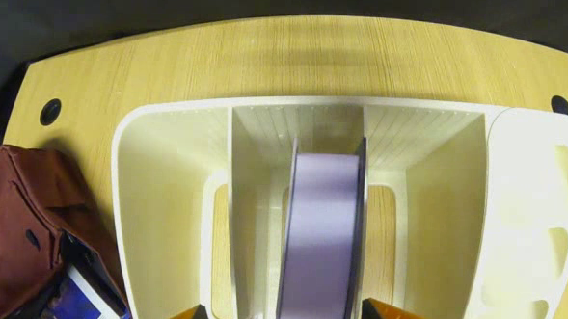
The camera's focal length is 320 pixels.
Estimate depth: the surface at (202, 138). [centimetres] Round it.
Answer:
It's about 24 centimetres away.
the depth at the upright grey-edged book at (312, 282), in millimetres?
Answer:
The camera is 109 millimetres from the upright grey-edged book at (312, 282).
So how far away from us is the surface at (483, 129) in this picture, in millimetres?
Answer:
The depth is 170 millimetres.
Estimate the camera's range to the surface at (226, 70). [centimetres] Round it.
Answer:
Looks like 41 centimetres.
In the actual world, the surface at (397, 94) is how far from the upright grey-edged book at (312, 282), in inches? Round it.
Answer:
Around 13 inches, point to point.
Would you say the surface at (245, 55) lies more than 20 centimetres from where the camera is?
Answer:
yes
